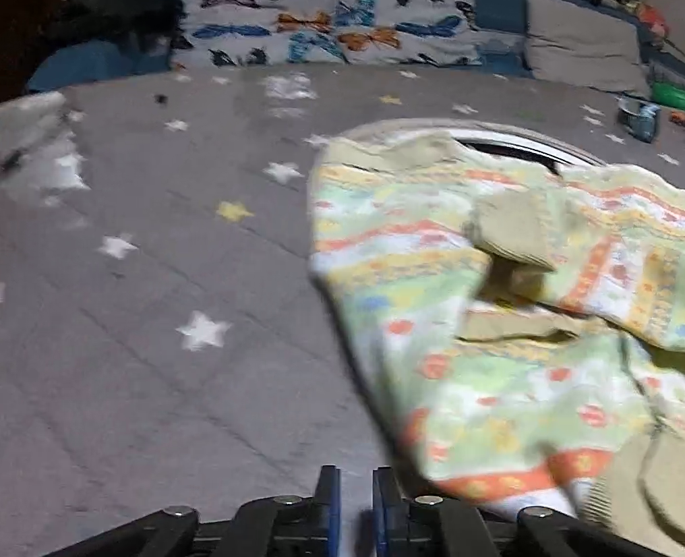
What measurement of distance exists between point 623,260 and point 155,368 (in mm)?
277

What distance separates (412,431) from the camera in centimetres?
18.1

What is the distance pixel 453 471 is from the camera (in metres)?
0.167

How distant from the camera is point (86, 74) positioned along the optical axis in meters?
1.158

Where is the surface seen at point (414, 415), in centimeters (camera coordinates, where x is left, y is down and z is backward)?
(-2.8, 5.2, -18.6)

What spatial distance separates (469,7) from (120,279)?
6.526ft

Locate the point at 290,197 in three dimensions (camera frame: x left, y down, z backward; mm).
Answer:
(35, -54, -332)

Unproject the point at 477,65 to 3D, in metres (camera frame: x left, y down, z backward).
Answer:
(-0.529, -0.882, -1.858)

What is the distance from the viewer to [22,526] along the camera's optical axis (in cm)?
15.0

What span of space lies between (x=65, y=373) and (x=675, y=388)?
0.996 ft

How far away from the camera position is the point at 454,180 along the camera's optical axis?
0.347 m

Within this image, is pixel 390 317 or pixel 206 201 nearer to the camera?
pixel 390 317

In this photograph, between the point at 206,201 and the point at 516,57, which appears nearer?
the point at 206,201

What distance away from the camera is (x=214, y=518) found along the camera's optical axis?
0.164m

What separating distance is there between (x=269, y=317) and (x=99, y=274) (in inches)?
4.27

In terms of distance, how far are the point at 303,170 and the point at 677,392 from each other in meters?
0.284

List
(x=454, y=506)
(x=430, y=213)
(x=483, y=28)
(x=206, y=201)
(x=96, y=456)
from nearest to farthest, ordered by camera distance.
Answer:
(x=454, y=506), (x=96, y=456), (x=430, y=213), (x=206, y=201), (x=483, y=28)

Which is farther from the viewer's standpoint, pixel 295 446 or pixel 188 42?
pixel 188 42

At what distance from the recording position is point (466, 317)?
24.4cm

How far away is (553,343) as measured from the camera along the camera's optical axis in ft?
0.757

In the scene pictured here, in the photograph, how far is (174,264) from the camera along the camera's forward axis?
0.274 metres

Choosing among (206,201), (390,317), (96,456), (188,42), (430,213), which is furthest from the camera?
(188,42)

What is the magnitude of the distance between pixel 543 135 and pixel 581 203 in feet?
0.468
